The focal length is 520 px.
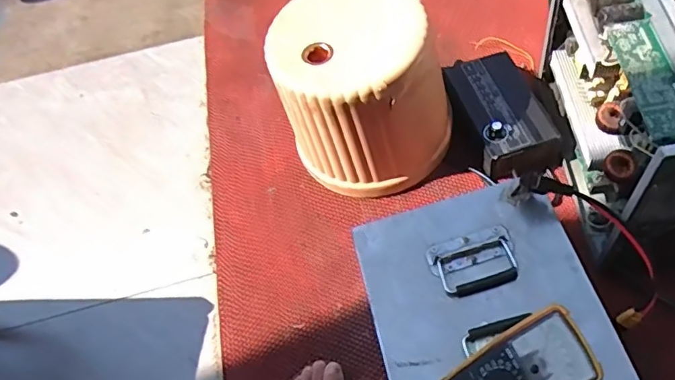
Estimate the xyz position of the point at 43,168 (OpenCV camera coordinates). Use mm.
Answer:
(-538, -41, 1082)

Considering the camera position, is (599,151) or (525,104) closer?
(599,151)

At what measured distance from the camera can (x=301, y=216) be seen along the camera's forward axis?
92.6 centimetres

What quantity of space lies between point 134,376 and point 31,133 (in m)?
0.579

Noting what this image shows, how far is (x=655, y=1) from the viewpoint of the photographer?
601mm

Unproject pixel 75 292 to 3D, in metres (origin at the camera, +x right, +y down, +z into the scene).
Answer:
(-0.473, 0.189, 1.062)

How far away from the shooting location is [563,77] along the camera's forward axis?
2.640 feet

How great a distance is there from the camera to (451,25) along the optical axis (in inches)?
42.38

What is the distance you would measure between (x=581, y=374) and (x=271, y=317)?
48.3cm

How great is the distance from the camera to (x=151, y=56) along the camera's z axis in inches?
46.69

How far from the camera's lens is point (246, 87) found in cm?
109.0

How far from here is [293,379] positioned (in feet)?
2.533

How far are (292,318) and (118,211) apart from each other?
45.5cm

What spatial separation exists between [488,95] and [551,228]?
313mm

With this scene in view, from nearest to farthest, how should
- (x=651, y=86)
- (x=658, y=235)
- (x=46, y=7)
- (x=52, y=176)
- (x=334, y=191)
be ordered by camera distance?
1. (x=651, y=86)
2. (x=658, y=235)
3. (x=334, y=191)
4. (x=52, y=176)
5. (x=46, y=7)

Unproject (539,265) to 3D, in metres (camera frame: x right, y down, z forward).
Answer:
(0.254, 0.094, 0.619)

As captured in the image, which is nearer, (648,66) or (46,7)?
(648,66)

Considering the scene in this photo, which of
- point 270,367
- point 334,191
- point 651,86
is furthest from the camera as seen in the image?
point 334,191

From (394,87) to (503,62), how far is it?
0.316 m

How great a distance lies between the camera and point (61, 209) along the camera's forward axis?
3.550ft

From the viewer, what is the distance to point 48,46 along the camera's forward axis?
4.201ft

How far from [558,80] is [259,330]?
63.1 centimetres

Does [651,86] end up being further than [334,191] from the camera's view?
No
